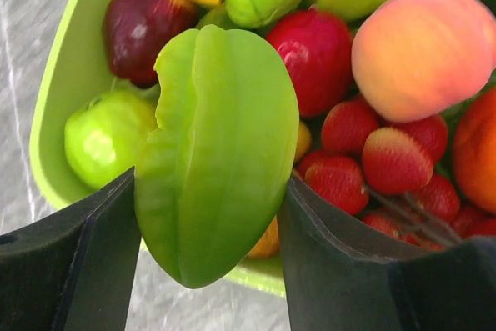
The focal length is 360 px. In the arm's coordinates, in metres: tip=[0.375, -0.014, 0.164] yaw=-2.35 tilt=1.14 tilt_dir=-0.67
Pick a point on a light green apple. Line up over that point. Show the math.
Light green apple: at (102, 139)
Where the gripper would land: (211, 174)
Gap right in the image ≈ -0.099 m
Gap up in the image ≈ 0.037 m
Image right, in the arm's axes = (cos(yaw), sin(yaw)) = (cos(-2.35), sin(-2.35)) = (-0.703, -0.711)
Image up, in the arm's axes = (-sin(yaw), cos(yaw)) = (0.711, -0.703)
Move = gap right × image right + gap up × image up = -0.099 × (-0.703, -0.711) + 0.037 × (0.711, -0.703) = (0.096, 0.044) m
New position = tip + move = (0.375, -0.014) + (0.096, 0.044) = (0.471, 0.030) m
Distance to move = √(0.096² + 0.044²) = 0.106 m
Lined up already (within 0.02 m)? 0.106 ≥ 0.02, so no
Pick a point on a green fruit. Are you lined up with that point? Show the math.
Green fruit: at (219, 139)
Where the gripper would land: (211, 174)
Gap right in the image ≈ 0.013 m
Gap up in the image ≈ 0.006 m
Image right, in the arm's axes = (cos(yaw), sin(yaw)) = (cos(-2.35), sin(-2.35)) = (-0.703, -0.711)
Image up, in the arm's axes = (-sin(yaw), cos(yaw)) = (0.711, -0.703)
Move = gap right × image right + gap up × image up = 0.013 × (-0.703, -0.711) + 0.006 × (0.711, -0.703) = (-0.005, -0.013) m
New position = tip + move = (0.375, -0.014) + (-0.005, -0.013) = (0.370, -0.027) m
Distance to move = √((-0.005)² + (-0.013)²) = 0.014 m
Lined up (within 0.02 m)? 0.014 < 0.02, so yes
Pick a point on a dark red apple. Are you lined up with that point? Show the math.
Dark red apple: at (140, 18)
Where the gripper would land: (211, 174)
Gap right in the image ≈ -0.080 m
Gap up in the image ≈ 0.132 m
Image right, in the arm's axes = (cos(yaw), sin(yaw)) = (cos(-2.35), sin(-2.35)) = (-0.703, -0.711)
Image up, in the arm's axes = (-sin(yaw), cos(yaw)) = (0.711, -0.703)
Move = gap right × image right + gap up × image up = -0.080 × (-0.703, -0.711) + 0.132 × (0.711, -0.703) = (0.150, -0.036) m
New position = tip + move = (0.375, -0.014) + (0.150, -0.036) = (0.525, -0.050) m
Distance to move = √(0.150² + (-0.036)²) = 0.154 m
Lined up (within 0.02 m)? 0.154 ≥ 0.02, so no
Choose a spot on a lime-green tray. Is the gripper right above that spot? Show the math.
Lime-green tray: at (51, 122)
Where the gripper would land: (211, 174)
Gap right in the image ≈ -0.145 m
Gap up in the image ≈ 0.053 m
Image right, in the arm's axes = (cos(yaw), sin(yaw)) = (cos(-2.35), sin(-2.35)) = (-0.703, -0.711)
Image up, in the arm's axes = (-sin(yaw), cos(yaw)) = (0.711, -0.703)
Move = gap right × image right + gap up × image up = -0.145 × (-0.703, -0.711) + 0.053 × (0.711, -0.703) = (0.140, 0.066) m
New position = tip + move = (0.375, -0.014) + (0.140, 0.066) = (0.515, 0.052) m
Distance to move = √(0.140² + 0.066²) = 0.155 m
Lined up (within 0.02 m)? 0.155 ≥ 0.02, so no
